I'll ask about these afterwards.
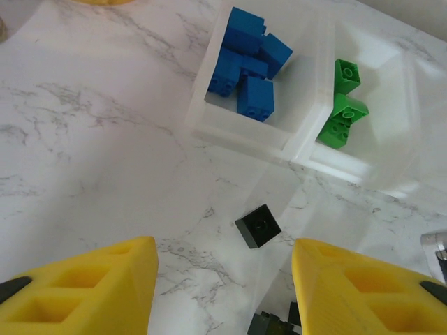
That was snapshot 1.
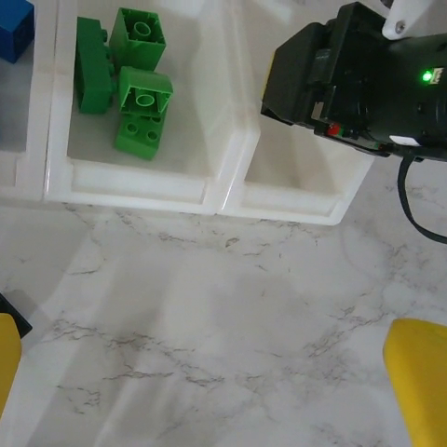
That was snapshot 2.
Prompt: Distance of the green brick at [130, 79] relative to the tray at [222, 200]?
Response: About 10.5 centimetres.

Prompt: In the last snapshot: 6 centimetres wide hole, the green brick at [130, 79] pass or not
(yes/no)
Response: yes

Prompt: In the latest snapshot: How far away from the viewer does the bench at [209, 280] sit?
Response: It's roughly 28.4 centimetres from the lens.

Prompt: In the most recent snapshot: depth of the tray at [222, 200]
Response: Somewhere near 26.7 centimetres.

